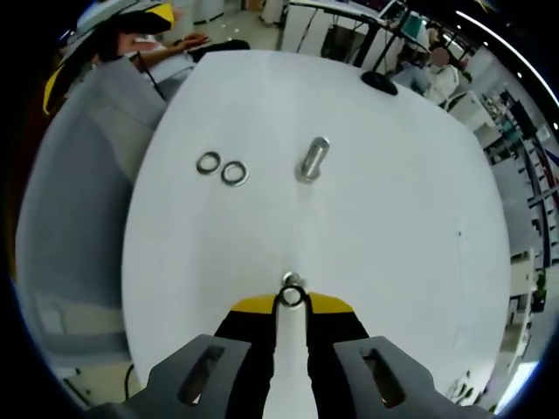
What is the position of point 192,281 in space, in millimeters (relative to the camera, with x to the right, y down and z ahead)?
(-103, 75, 175)

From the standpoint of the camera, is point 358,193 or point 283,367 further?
point 358,193

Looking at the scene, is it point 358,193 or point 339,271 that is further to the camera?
point 358,193

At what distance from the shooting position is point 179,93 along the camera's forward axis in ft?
0.84

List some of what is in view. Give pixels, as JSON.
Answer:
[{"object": "small washer", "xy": [292, 296]}]

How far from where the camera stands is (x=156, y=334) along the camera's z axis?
14.4cm

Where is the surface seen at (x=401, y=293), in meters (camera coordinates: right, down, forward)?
(0.158, 0.111, 0.204)

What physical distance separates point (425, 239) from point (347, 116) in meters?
0.25

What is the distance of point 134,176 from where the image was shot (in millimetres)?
210

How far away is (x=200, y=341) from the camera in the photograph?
54 mm

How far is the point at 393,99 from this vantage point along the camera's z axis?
1.142ft

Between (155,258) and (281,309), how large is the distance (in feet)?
0.51

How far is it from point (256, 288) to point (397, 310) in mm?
193

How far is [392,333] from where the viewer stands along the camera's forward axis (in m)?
0.18

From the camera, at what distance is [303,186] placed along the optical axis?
22.9 cm

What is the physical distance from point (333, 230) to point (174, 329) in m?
0.23

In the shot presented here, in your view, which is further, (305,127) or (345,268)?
(305,127)

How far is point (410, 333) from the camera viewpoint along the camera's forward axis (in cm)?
18.7
